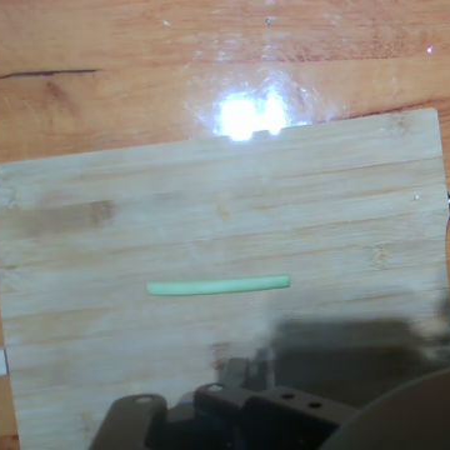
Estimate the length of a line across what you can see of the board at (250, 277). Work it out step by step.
True span ≈ 32.2 cm
Opposite edges: (2, 310), (443, 253)
Span in pixels = √((443 - 2)² + (310 - 253)²) = 445 px
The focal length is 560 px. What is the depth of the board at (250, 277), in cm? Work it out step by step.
Distance from the camera = focal length × true span / span in pixels = 560 × 32.2 / 445 = 40.5 cm
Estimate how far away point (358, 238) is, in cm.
40.8
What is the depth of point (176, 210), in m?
0.41
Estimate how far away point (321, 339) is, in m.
0.41
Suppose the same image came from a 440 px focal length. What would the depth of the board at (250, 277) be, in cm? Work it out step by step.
Distance from the camera = focal length × true span / span in pixels = 440 × 32.2 / 445 = 31.8 cm
